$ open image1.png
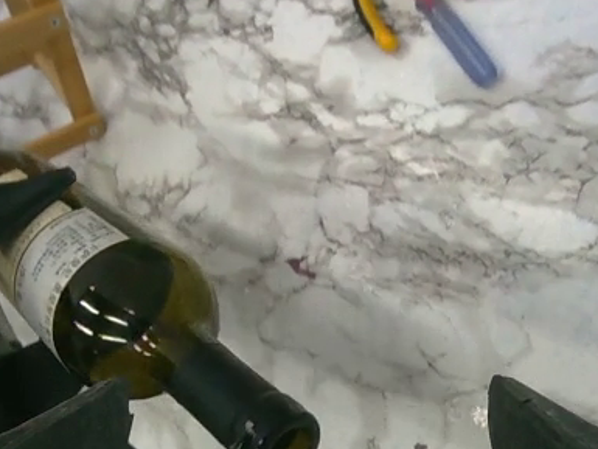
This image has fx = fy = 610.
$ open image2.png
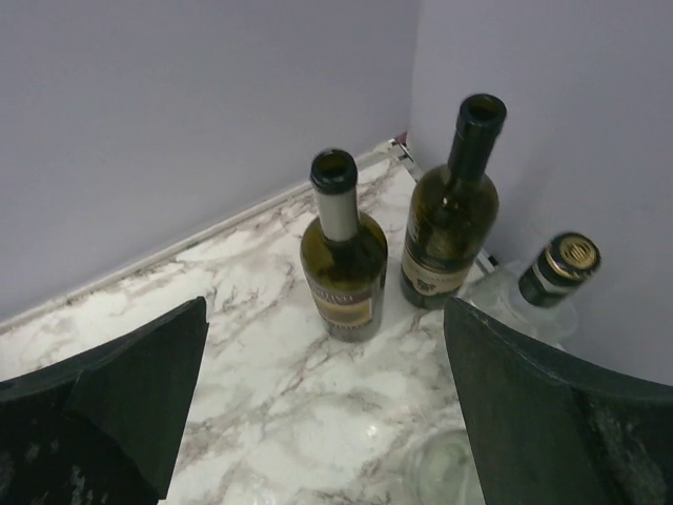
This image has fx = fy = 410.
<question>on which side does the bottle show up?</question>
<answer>right</answer>
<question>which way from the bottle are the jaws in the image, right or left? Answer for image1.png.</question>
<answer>right</answer>
